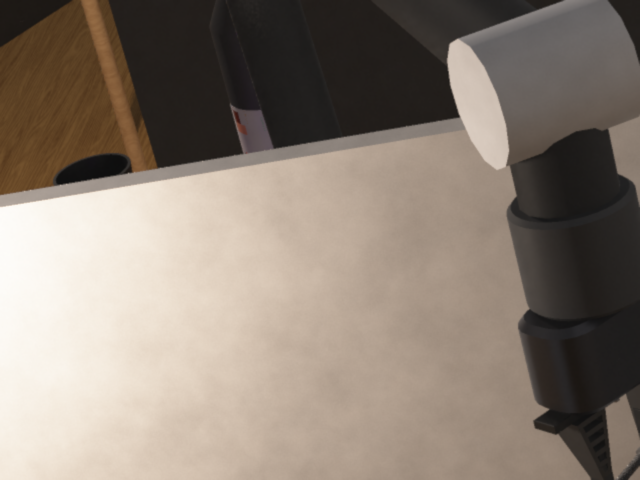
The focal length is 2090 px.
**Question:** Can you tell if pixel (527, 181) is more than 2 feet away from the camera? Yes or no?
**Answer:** Yes

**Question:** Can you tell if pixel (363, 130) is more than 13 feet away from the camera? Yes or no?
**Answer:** No

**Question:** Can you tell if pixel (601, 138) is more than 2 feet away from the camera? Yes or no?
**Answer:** Yes

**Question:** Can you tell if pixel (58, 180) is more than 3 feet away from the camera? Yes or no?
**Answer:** Yes

